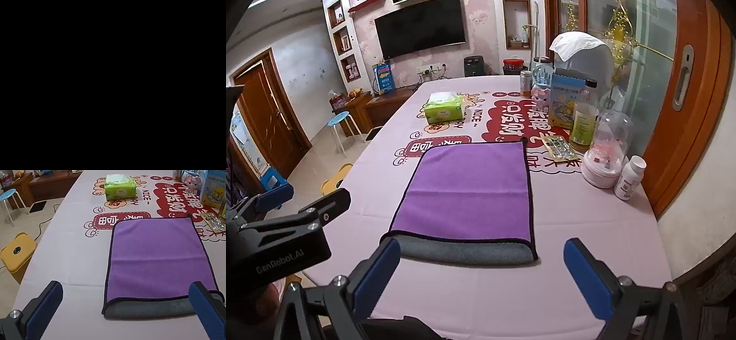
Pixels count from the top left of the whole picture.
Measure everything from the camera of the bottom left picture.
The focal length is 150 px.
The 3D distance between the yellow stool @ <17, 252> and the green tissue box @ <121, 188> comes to 84.4 cm.
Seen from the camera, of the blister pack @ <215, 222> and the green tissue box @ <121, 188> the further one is the green tissue box.
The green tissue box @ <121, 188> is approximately 13.6 cm in width.
